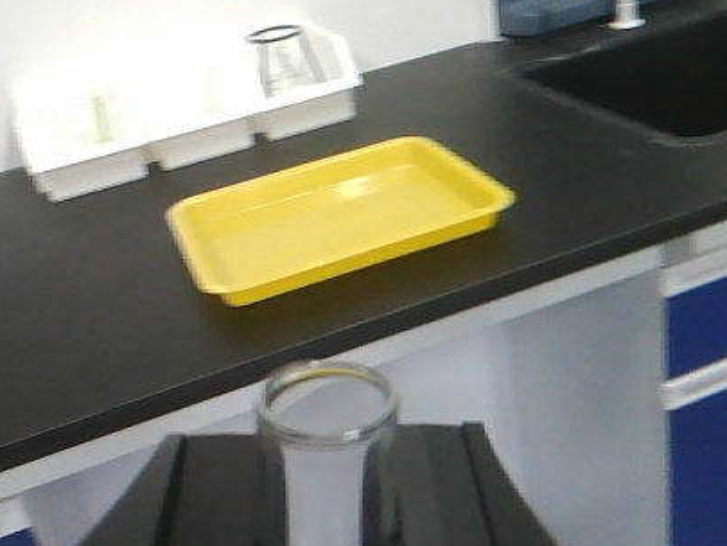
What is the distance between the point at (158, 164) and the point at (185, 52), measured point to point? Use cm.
23.4 cm
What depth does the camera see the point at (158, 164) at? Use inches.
48.6 in
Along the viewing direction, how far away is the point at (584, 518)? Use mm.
1293 mm
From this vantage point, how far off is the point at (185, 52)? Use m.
1.370 m
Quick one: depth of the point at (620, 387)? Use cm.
107.7 cm
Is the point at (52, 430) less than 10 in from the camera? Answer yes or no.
no
